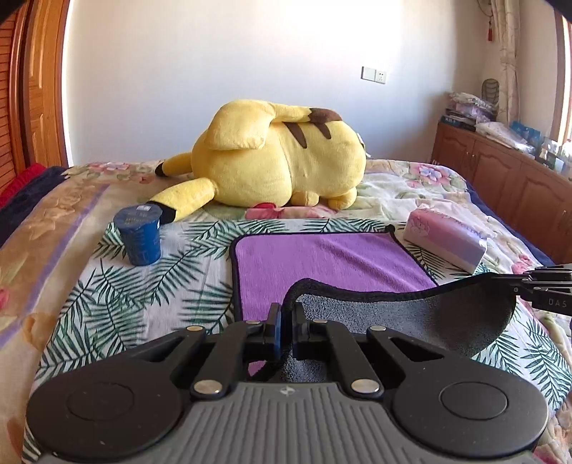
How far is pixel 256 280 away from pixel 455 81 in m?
1.957

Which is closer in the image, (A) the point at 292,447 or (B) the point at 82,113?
(A) the point at 292,447

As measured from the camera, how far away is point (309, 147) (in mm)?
507

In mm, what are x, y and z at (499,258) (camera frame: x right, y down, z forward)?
(474, 26, 461)

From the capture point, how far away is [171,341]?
0.082 m

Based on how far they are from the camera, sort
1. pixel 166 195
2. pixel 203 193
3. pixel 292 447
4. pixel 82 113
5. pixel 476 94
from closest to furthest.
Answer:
pixel 292 447
pixel 166 195
pixel 203 193
pixel 82 113
pixel 476 94

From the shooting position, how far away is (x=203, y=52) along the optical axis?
1.058 m

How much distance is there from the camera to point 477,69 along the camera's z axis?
124.6 centimetres

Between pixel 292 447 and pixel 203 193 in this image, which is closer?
pixel 292 447

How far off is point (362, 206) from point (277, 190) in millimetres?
210

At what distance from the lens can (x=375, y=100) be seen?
136.1cm

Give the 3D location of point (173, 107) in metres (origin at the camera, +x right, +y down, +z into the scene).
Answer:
(-0.624, -0.757, 1.196)

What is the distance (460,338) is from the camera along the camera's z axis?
0.182 m

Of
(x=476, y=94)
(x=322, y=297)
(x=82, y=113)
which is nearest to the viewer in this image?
(x=322, y=297)

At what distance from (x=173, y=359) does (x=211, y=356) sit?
12 millimetres

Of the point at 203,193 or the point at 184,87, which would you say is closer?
the point at 203,193

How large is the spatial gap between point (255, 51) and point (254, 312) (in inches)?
54.77

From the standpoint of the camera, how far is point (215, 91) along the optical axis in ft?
3.934

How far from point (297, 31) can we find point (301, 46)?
0.093m

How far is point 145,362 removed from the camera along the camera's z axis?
0.065 metres

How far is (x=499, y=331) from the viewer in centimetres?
17.9

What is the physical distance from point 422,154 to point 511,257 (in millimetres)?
1360

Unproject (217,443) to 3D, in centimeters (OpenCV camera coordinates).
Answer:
(-1.4, 3.9, 4.1)
